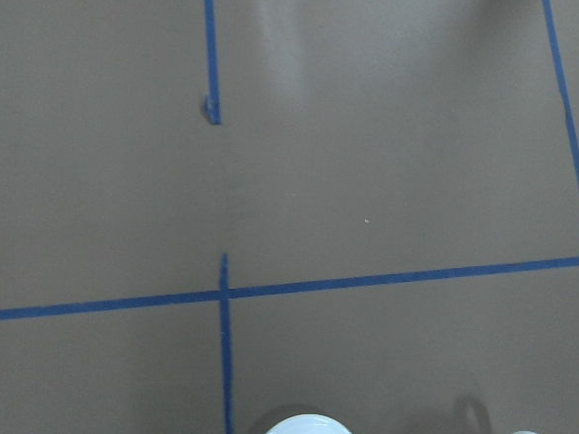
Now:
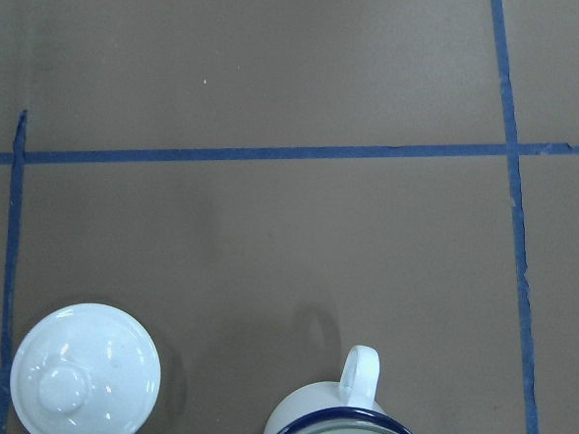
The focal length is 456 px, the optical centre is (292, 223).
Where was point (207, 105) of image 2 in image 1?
[369, 240]
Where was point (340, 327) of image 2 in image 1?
[490, 411]
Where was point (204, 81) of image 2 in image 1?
[365, 220]
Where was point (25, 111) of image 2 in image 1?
[225, 254]
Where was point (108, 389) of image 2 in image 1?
out of view
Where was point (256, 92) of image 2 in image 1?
[405, 227]
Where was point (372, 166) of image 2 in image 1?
[498, 280]
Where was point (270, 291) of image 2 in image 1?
[435, 387]
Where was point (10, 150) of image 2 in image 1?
[217, 288]
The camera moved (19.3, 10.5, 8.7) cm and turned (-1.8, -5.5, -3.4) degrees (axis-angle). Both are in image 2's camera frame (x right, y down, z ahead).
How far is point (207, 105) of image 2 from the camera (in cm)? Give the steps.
Match in image 1: (369, 240)
Lens distortion: small
Without the rotation = (369, 240) rotated by (1.8, 5.5, 3.4) degrees = (414, 232)
Parallax in x = 414 − 207 = 207 px
Pixels from centre = 414 − 292 = 122 px
Depth = (focal length × move right − pixels from centre × move ahead) ÷ parallax = (456 × 19.3 − 122 × 8.7) ÷ 207 = (8800.8 − 1061.4) ÷ 207 = 7739.4 ÷ 207 = 37.4 cm
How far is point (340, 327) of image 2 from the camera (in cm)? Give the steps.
Match in image 1: (490, 411)
Lens distortion: small
Without the rotation = (490, 411) rotated by (1.8, 5.5, 3.4) degrees = (530, 416)
Parallax in x = 530 − 340 = 190 px
Pixels from centre = 530 − 292 = 238 px
Depth = (focal length × move right − pixels from centre × move ahead) ÷ parallax = (456 × 19.3 − 238 × 8.7) ÷ 190 = (8800.8 − 2070.6) ÷ 190 = 6730.2 ÷ 190 = 35.4 cm
